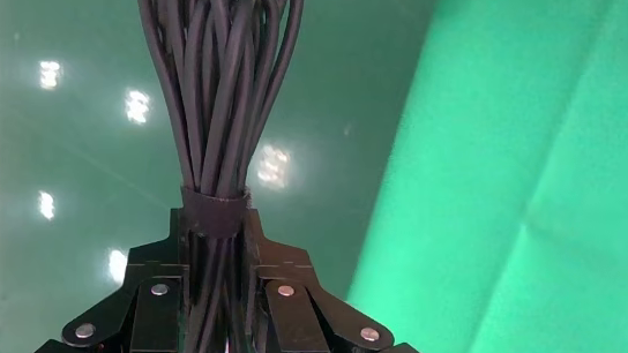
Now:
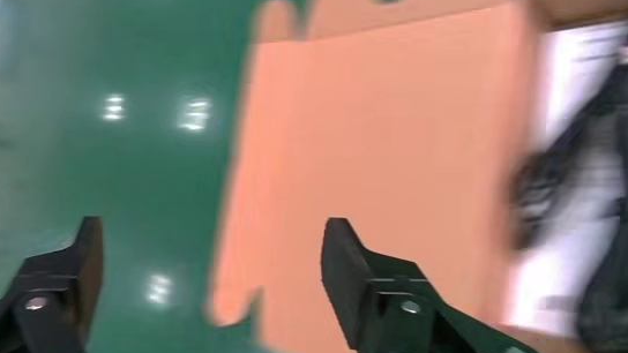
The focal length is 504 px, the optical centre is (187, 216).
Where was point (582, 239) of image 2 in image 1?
out of view
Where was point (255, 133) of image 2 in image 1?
out of view
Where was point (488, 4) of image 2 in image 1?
out of view
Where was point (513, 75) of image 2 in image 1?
out of view
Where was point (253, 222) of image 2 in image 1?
out of view
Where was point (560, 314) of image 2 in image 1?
out of view
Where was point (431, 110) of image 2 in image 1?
out of view
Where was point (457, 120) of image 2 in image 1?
out of view
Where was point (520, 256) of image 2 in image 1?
out of view
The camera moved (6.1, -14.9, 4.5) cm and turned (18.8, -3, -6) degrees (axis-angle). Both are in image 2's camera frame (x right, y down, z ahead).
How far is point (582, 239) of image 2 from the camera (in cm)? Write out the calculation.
In image 1: out of view, so can't triangulate
Estimated depth ≈ 28.0 cm
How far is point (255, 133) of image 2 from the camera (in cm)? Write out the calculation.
In image 1: out of view, so can't triangulate
Estimated depth ≈ 45.9 cm
